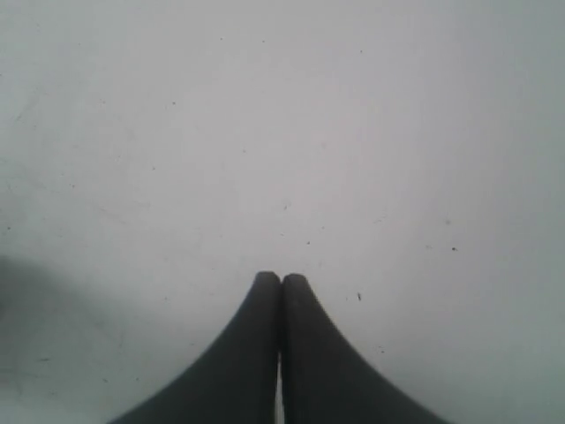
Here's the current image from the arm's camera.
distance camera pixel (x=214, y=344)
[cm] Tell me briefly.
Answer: Looks like 8.1 centimetres.
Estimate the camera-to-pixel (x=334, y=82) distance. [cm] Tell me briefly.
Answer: Looks like 31.4 centimetres.
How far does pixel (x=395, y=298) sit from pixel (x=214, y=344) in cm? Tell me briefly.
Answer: Approximately 22.9 centimetres.
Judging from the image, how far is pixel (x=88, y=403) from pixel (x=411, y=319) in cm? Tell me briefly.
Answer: Approximately 20.2 centimetres.
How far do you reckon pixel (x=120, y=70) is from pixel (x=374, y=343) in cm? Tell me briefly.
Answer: roughly 24.4 centimetres
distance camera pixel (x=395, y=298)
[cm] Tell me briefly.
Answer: Roughly 28.9 centimetres.
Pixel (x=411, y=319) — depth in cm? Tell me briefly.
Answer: Roughly 28.7 centimetres.
